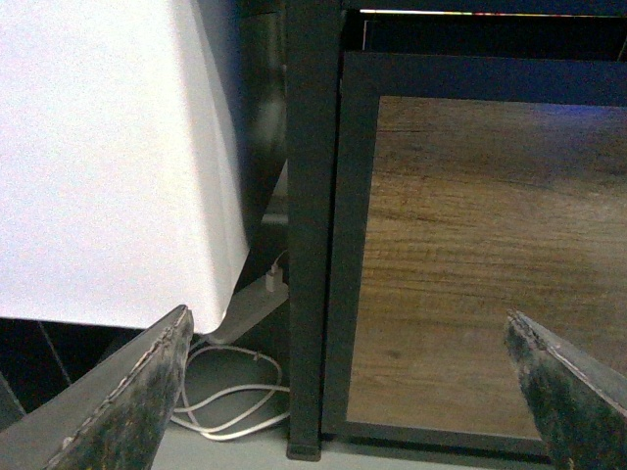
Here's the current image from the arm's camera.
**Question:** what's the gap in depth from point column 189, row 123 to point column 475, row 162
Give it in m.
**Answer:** Roughly 0.06 m.

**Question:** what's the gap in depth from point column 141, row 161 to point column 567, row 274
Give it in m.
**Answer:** Roughly 0.11 m.

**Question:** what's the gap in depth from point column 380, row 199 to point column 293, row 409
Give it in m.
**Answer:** Roughly 0.18 m.

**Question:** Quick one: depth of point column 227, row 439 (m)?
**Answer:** Roughly 0.63 m.

